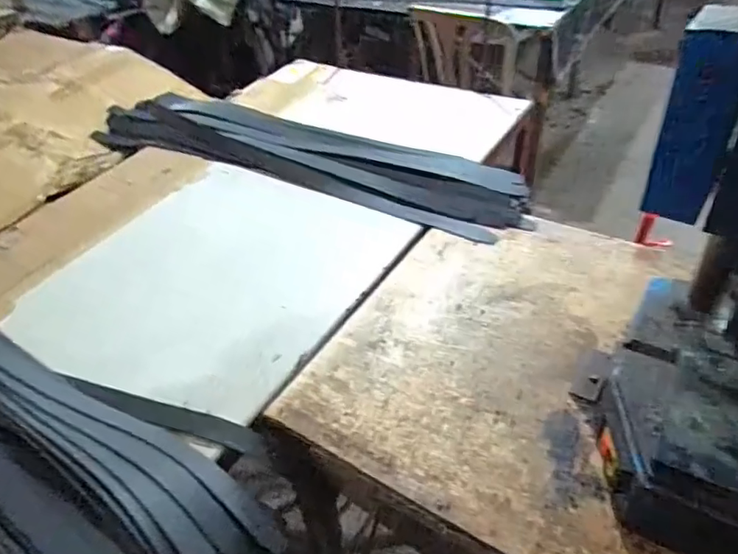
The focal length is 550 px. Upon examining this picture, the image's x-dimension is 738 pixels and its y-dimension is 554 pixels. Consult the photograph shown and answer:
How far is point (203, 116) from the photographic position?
1.37 meters

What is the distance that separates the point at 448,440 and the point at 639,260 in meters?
0.48

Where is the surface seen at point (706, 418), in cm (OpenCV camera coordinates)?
(34.6, 14.5, 55.9)

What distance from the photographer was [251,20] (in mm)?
2421

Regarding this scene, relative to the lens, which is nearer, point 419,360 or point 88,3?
point 419,360

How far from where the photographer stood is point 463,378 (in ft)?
2.46

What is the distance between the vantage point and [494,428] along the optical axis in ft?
2.27

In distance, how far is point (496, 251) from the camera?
94.6cm

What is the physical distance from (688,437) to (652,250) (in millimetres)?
473

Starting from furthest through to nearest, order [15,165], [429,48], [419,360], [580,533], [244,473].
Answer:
[429,48]
[15,165]
[419,360]
[244,473]
[580,533]

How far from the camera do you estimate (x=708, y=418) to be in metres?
0.56

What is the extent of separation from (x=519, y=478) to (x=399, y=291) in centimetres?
35.6

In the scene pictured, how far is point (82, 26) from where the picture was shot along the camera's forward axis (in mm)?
2402

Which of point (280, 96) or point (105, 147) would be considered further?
point (280, 96)

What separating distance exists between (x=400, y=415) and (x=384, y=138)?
2.693ft

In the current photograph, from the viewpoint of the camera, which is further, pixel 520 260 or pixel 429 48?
pixel 429 48

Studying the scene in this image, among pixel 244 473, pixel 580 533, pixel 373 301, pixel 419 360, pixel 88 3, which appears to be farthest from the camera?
pixel 88 3

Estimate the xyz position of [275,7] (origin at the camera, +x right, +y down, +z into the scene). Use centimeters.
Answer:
(-41.5, -119.8, 242.9)

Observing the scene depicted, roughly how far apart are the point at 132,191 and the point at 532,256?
34.08 inches

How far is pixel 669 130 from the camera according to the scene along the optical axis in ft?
1.85

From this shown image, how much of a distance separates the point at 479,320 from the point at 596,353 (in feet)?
0.56

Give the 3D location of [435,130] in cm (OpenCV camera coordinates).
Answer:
(16.5, -36.1, 134.9)

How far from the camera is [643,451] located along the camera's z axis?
1.841 ft
